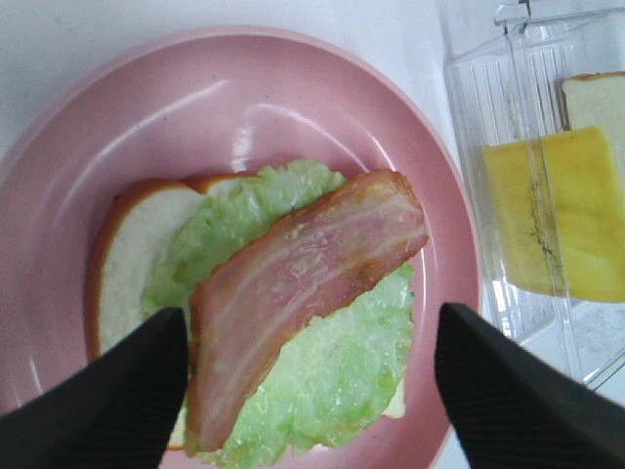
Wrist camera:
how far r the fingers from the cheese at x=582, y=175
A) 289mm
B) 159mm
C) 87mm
B

